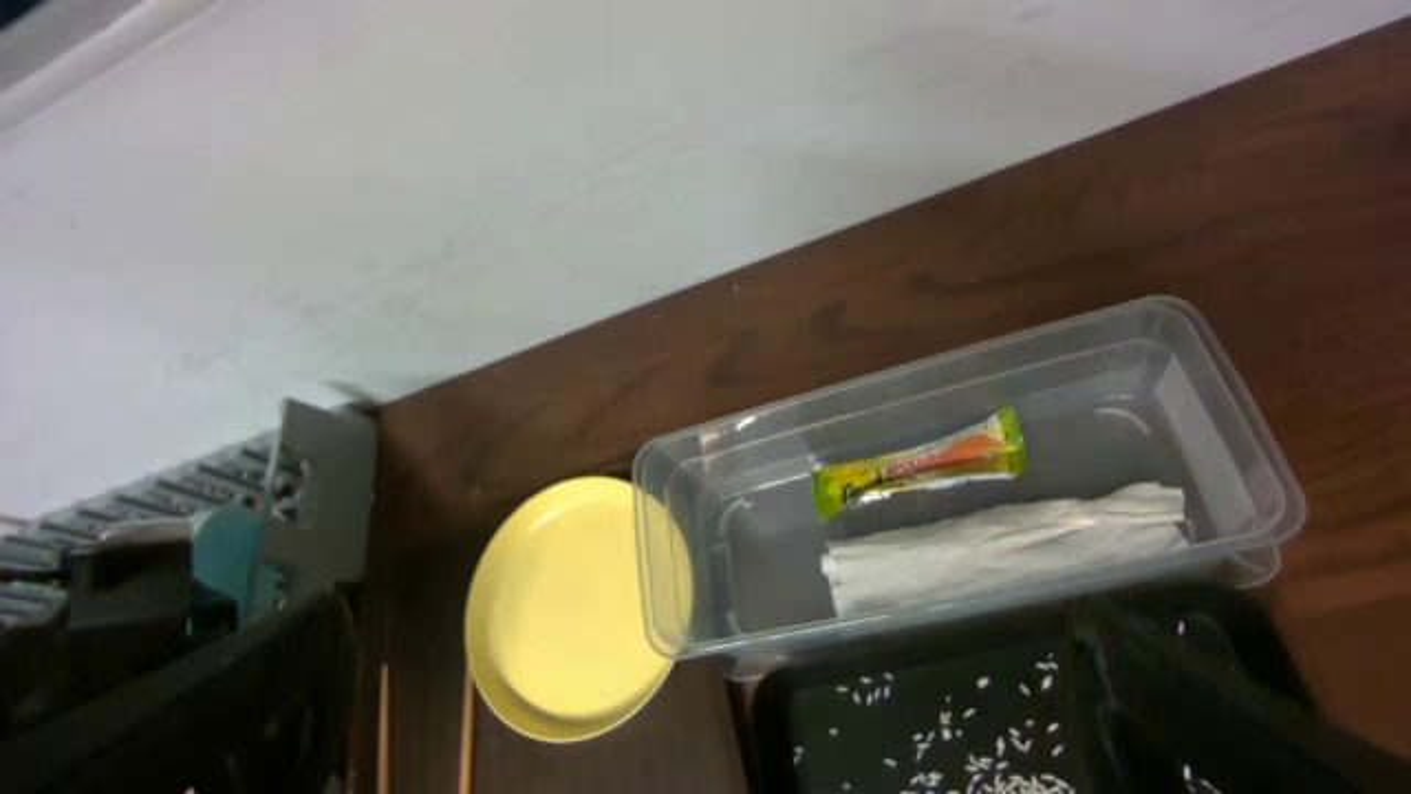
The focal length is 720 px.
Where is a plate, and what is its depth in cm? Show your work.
Pixel: (569, 671)
Edge pixels: (533, 497), (587, 738)
Size in the image = √((587 - 533)² + (738 - 497)²) = 247 px
Physical size ≈ 18.3 cm
Depth = focal length · physical size / size in the image = 720 · 18.3 / 247 = 53.3 cm
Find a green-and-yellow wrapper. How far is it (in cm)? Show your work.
Pixel: (977, 453)
Edge pixels: (816, 503), (1022, 438)
Size in the image = √((1022 - 816)² + (503 - 438)²) = 216 px
Physical size ≈ 13.4 cm
Depth = focal length · physical size / size in the image = 720 · 13.4 / 216 = 44.7 cm
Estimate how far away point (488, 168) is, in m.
0.490
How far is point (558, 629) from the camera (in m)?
0.531
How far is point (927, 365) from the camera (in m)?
0.433
